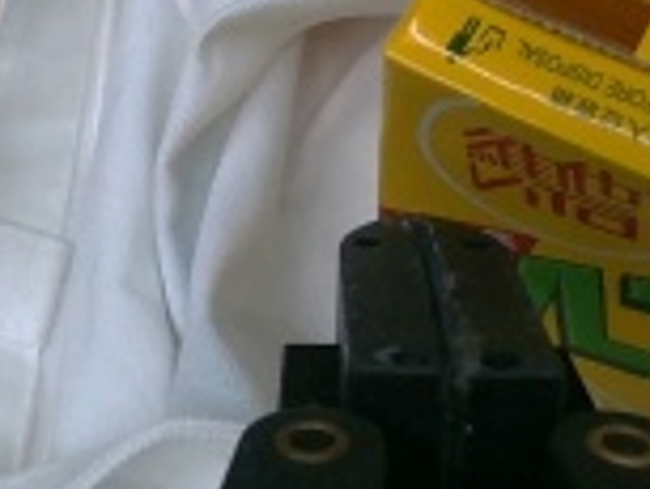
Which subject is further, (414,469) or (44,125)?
(44,125)

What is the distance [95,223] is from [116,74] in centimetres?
3.5

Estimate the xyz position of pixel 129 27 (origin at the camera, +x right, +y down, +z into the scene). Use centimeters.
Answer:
(-4.2, -4.7, 19.8)

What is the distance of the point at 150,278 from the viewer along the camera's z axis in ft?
0.579

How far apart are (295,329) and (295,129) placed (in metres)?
0.043

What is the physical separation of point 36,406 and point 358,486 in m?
0.138

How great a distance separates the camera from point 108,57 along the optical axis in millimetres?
208

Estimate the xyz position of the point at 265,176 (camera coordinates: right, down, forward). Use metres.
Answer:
(-0.012, -0.014, 0.185)

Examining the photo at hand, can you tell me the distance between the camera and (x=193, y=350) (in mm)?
158

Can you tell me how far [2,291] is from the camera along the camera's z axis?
0.636 ft

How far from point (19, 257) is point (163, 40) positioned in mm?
56

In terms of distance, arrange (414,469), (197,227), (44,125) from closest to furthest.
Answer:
(414,469) < (197,227) < (44,125)

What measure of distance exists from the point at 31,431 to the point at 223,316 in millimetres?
52

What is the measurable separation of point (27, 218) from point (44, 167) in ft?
0.040

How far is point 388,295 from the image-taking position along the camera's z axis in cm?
8.7

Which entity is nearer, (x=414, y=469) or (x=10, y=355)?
(x=414, y=469)

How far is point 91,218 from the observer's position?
0.188 meters

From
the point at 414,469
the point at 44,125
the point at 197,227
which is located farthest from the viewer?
the point at 44,125

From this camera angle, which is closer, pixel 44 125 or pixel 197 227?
pixel 197 227

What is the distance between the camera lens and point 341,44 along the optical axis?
0.686ft

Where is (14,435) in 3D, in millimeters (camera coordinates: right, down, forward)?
(-62, 38, 184)

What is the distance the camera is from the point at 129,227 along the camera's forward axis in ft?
0.582

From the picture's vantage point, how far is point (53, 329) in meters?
0.192
